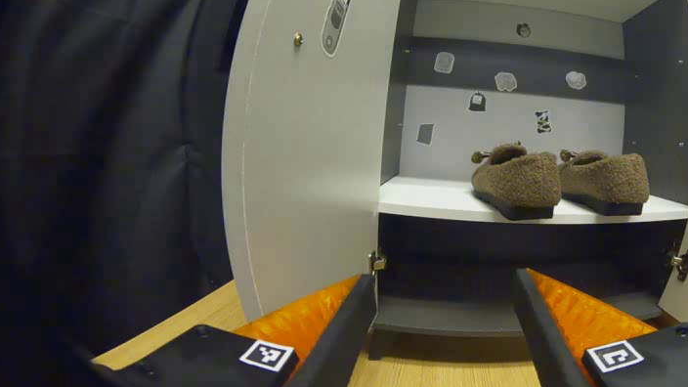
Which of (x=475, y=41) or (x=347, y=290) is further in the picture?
(x=475, y=41)

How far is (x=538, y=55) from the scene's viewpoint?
1.709ft

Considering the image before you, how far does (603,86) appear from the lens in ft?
1.595

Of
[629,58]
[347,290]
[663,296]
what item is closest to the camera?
[347,290]

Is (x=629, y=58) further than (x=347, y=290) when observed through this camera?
Yes

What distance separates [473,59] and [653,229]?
1.866 ft

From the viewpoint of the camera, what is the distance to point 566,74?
1.680 feet

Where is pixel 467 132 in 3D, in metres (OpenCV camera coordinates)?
(0.267, -0.149, 0.628)

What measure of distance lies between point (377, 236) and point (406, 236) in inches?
10.81

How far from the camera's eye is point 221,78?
985 millimetres

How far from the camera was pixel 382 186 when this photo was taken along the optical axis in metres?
0.548

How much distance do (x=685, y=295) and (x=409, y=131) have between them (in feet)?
2.197

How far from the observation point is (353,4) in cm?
23.0

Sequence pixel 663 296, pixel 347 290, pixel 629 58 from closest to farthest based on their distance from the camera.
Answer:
pixel 347 290
pixel 663 296
pixel 629 58

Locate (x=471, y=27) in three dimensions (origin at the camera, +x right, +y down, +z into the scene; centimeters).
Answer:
(26.3, -41.5, 55.5)

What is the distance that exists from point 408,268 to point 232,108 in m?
0.569

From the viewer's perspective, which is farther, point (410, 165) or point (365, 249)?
point (410, 165)

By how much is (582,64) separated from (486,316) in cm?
64.5

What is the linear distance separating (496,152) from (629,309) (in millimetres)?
411

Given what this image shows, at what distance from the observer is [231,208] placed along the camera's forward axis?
0.166m

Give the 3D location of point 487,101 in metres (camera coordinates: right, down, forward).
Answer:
(0.304, -0.224, 0.593)

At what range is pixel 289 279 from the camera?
21.5 centimetres

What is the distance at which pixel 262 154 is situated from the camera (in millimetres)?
173
